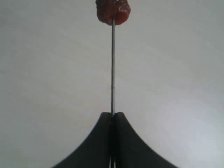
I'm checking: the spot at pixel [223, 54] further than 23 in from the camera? No.
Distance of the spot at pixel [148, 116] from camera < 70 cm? Yes.
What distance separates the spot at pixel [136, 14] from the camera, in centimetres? 33.4 cm.
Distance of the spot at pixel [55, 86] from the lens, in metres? 0.275 m.
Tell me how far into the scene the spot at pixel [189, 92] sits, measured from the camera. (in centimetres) 35.7 cm.
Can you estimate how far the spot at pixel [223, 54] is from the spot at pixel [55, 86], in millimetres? 369 mm.
